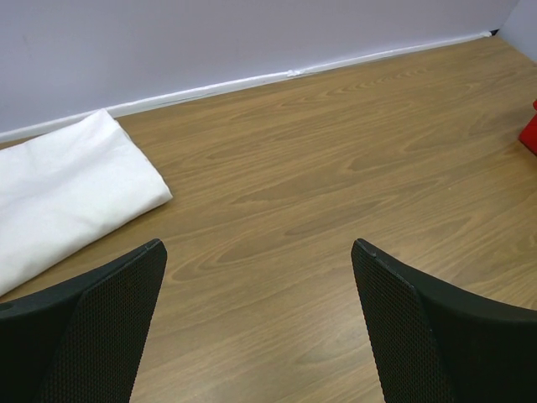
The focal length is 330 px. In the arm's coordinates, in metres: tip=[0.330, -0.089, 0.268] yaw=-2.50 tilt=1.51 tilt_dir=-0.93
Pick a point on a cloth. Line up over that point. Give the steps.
Cloth: pixel (77, 180)
Spot straight below the gripper: (254, 361)
Offset right in the image ≈ -0.235 m
Offset up in the image ≈ 0.200 m
Image right, in the arm's axes = (cos(yaw), sin(yaw)) = (cos(-2.50), sin(-2.50)) = (-0.801, -0.598)
Image up, in the arm's axes = (-sin(yaw), cos(yaw)) = (0.598, -0.801)
Move = offset right × image right + offset up × image up = -0.235 × (-0.801, -0.598) + 0.200 × (0.598, -0.801) = (0.308, -0.020) m
New position = tip + move = (0.330, -0.089) + (0.308, -0.020) = (0.638, -0.109) m
Distance to move = √(0.308² + (-0.020)²) = 0.309 m
Lined up already (within 0.02 m)? 0.309 ≥ 0.02, so no
